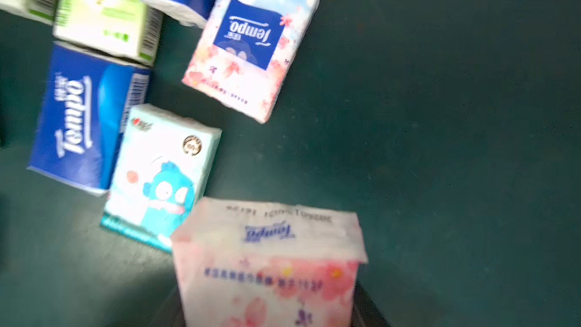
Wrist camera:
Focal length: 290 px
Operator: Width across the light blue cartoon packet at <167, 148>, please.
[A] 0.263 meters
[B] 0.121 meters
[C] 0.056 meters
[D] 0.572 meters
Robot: C
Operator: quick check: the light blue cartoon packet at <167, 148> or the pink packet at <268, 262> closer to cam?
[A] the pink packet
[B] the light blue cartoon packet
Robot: A
